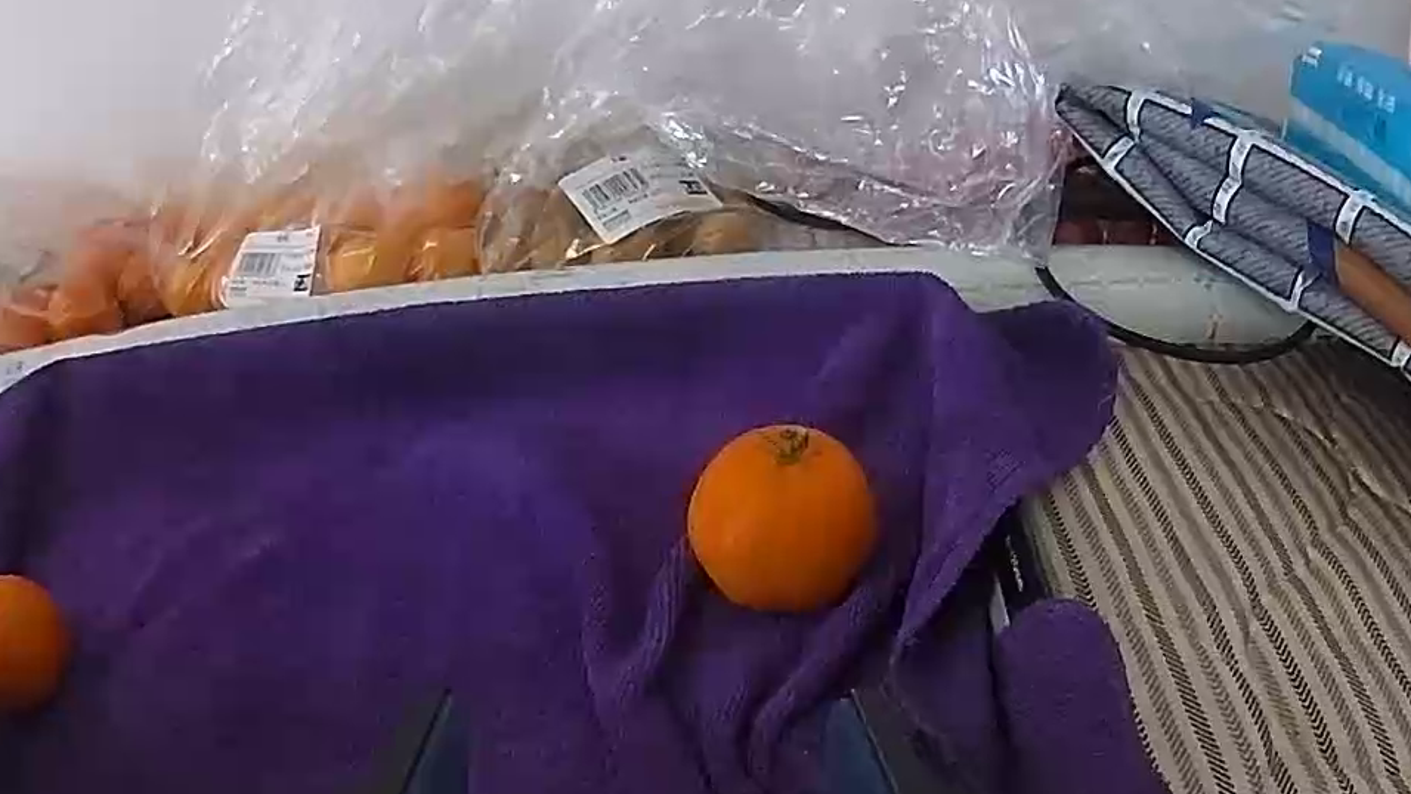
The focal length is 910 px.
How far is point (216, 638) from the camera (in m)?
0.23
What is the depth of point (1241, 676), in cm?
17.6
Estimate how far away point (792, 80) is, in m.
0.30
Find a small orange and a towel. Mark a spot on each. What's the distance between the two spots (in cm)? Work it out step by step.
Small orange: pixel (780, 515), depth ≈ 19.2 cm
Towel: pixel (279, 534), depth ≈ 25.5 cm
Gap in the image plane ≈ 13.7 cm
Depth gap = 25.5 - 19.2 = 6.3 cm
Total distance = sqrt(gap in the image plane^2 + depth gap^2) = sqrt(13.7^2 + 6.3^2) = 15.1 cm
